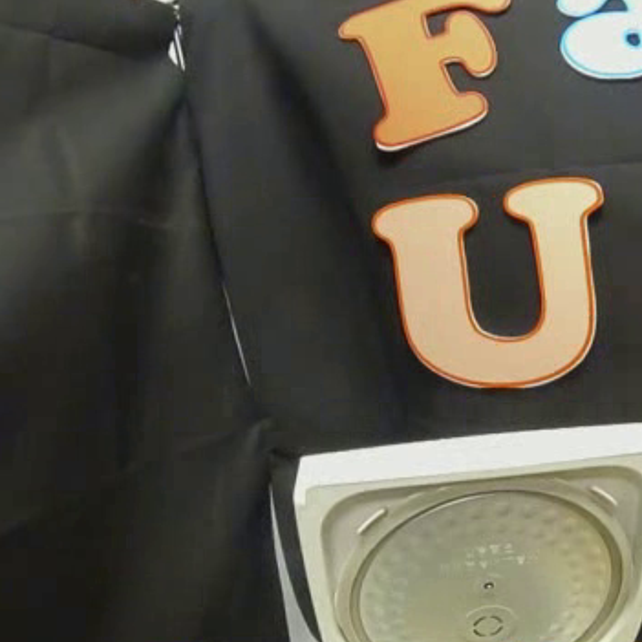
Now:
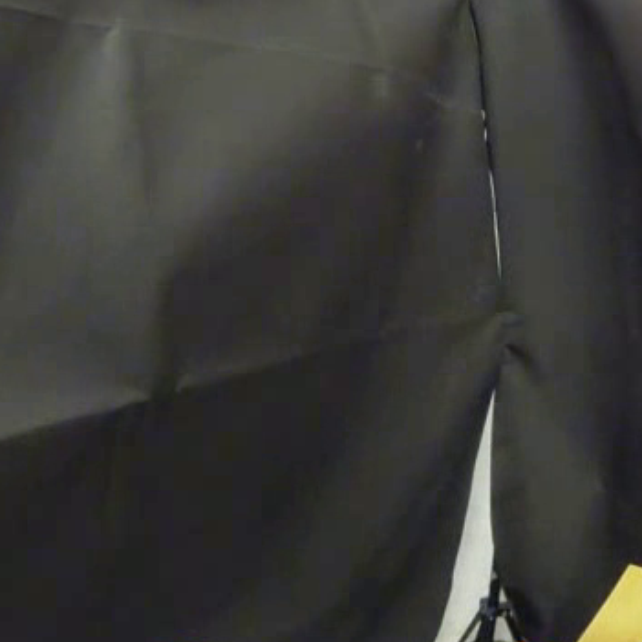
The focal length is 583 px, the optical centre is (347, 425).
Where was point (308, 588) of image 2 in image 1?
out of view
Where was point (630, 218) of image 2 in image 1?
[365, 296]
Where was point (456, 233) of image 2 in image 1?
[189, 350]
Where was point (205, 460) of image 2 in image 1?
out of view
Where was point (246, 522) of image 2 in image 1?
out of view
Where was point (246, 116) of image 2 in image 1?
out of view
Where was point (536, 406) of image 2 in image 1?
hidden
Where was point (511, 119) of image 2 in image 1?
[232, 223]
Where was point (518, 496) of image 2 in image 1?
hidden
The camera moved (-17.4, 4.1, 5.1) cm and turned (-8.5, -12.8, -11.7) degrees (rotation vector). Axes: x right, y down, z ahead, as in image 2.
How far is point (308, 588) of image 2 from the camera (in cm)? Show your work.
In image 1: out of view, so can't triangulate
Depth by eye: about 77.0 cm
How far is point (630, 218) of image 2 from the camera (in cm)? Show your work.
In image 1: (365, 296)
Lens distortion: too large to triangulate
Depth by eye: about 79.6 cm
